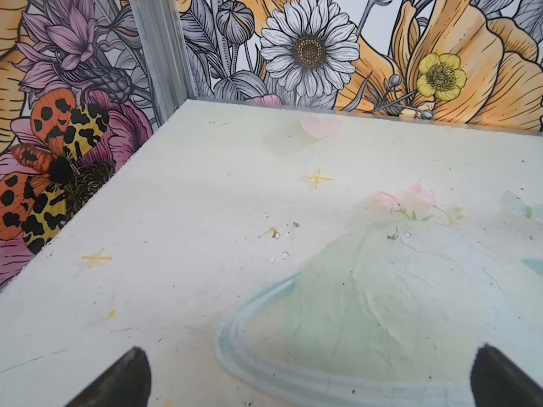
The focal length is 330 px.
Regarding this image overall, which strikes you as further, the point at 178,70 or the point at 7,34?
the point at 178,70

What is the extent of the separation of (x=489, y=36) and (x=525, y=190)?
17.3cm

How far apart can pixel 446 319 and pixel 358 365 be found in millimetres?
68

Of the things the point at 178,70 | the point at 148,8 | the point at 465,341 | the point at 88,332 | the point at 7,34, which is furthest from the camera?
the point at 178,70

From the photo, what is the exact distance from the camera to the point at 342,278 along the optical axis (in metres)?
0.25

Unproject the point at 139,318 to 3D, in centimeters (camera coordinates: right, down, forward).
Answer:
(-8.5, 7.0, 24.2)

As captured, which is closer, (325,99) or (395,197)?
(395,197)

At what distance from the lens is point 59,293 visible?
262 millimetres

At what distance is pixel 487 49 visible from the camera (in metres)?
0.35

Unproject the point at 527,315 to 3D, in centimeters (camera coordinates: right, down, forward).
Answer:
(17.5, 7.1, 21.2)

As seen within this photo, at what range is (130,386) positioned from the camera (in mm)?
91

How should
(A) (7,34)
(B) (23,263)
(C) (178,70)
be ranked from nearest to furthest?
1. (A) (7,34)
2. (B) (23,263)
3. (C) (178,70)

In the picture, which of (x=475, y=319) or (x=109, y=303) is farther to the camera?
(x=109, y=303)

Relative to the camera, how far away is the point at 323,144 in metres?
0.37

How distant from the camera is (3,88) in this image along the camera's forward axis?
0.960ft

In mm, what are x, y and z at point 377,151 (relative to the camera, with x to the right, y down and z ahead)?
(118, -54, 352)

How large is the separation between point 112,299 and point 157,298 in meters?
0.03

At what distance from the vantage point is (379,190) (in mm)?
309

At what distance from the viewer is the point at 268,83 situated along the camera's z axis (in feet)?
1.53

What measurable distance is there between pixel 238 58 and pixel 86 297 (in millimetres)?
328

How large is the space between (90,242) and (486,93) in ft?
1.48

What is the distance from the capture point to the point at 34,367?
0.744 feet
